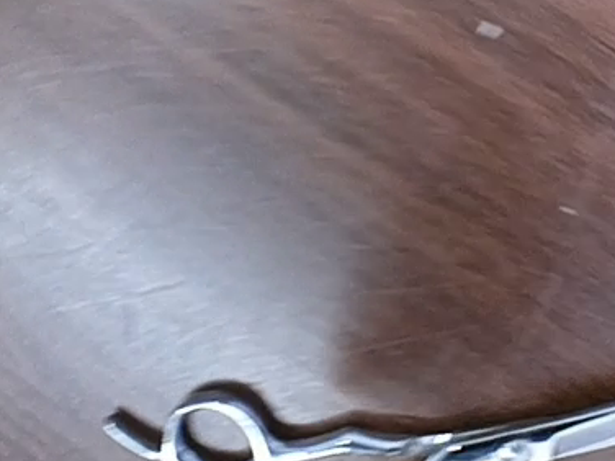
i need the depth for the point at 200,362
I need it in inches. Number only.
4.9
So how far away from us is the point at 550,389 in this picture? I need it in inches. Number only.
4.2
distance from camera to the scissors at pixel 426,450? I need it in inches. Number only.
4.6
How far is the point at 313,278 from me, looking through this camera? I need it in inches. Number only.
4.5
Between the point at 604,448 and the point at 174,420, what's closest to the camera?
point at 604,448
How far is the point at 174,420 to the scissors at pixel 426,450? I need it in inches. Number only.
2.4
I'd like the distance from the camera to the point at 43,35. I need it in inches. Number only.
4.5
